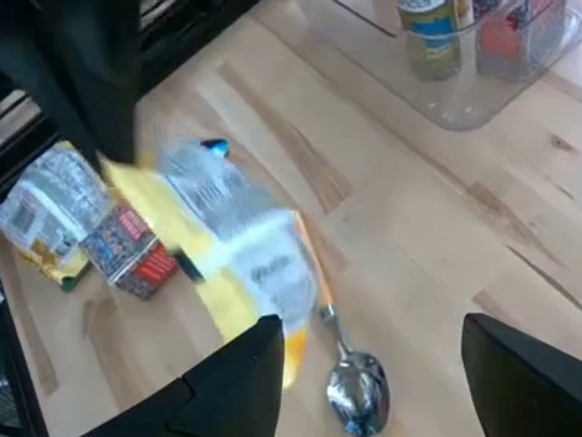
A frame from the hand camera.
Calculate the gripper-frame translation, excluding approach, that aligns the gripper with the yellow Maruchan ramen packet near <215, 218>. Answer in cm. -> left: 5.8, up: 0.6
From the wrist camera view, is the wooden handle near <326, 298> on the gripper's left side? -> yes
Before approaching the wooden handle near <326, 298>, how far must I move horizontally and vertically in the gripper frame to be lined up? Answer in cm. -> left: 2.0, down: 9.5
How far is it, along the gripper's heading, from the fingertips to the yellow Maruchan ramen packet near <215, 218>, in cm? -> 8.0
